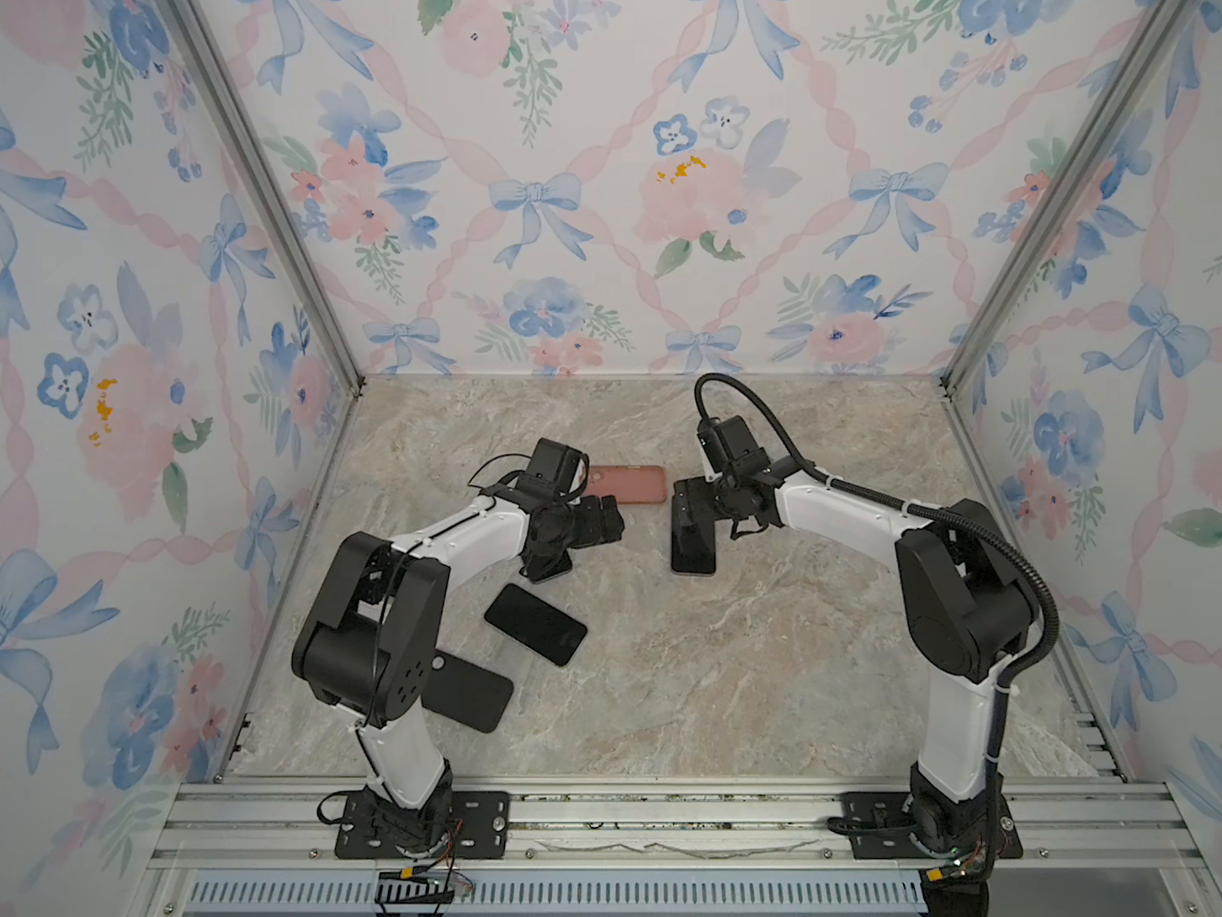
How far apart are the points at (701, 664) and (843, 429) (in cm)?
52.9
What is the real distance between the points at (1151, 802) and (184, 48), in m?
1.54
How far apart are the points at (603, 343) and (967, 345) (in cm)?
69.2
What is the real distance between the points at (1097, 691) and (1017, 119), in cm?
82.7
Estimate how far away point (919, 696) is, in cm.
86.0
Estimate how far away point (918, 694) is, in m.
0.86
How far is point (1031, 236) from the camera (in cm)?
100.1
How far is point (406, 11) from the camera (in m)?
0.79
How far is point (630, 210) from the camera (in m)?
1.01
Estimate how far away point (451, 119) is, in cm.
89.5
